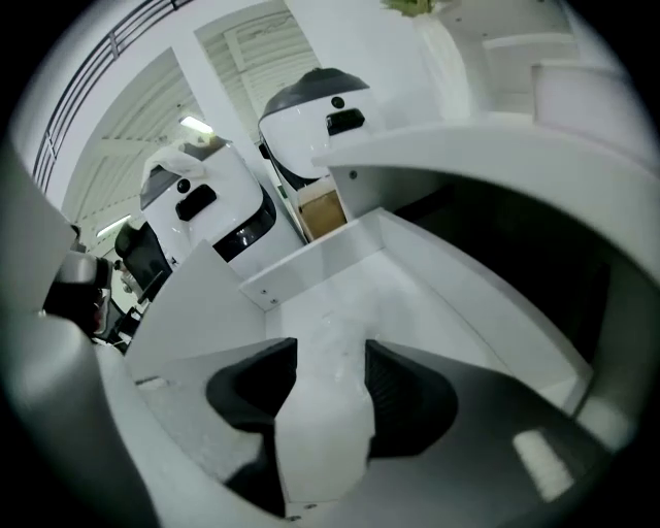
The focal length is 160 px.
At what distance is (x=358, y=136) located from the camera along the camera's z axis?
534 mm

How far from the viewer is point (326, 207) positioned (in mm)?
381

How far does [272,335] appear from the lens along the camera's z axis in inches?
10.41

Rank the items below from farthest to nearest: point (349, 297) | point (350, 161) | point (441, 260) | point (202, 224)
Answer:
point (202, 224) > point (349, 297) > point (441, 260) > point (350, 161)

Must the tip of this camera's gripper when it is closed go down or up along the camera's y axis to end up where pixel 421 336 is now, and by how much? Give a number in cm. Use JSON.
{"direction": "down", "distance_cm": 4.5}

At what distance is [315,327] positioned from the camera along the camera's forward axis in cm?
24.9

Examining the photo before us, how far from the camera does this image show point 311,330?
24.7cm

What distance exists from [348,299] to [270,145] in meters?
0.78

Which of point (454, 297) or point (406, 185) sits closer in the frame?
point (454, 297)

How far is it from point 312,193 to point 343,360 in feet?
1.25

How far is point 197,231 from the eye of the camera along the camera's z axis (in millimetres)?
504

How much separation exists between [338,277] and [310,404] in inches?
8.65

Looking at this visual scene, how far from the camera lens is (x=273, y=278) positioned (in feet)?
0.93

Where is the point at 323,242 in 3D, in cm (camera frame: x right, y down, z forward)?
(-1.4, -3.6, 27.6)

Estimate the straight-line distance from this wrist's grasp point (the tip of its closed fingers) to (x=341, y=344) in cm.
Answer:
12.7

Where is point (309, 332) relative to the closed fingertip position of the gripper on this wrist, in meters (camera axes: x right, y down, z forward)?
(-0.028, 0.063, 0.138)

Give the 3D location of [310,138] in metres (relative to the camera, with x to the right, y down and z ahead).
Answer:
(-0.076, -0.471, 0.493)

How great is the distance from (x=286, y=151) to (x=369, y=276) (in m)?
0.62

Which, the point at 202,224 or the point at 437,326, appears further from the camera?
the point at 202,224

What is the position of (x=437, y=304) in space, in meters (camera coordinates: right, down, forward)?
(0.155, 0.061, 0.196)

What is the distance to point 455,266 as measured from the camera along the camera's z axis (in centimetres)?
14.5

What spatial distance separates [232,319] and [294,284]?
13.0cm

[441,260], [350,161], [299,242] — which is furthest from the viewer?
[299,242]

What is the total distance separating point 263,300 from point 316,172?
519mm

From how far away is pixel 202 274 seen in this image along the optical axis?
19.9 centimetres

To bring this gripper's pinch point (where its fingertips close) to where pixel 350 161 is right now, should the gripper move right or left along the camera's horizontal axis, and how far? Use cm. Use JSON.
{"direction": "right", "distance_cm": 2.1}

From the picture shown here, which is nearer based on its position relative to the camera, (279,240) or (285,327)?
(285,327)
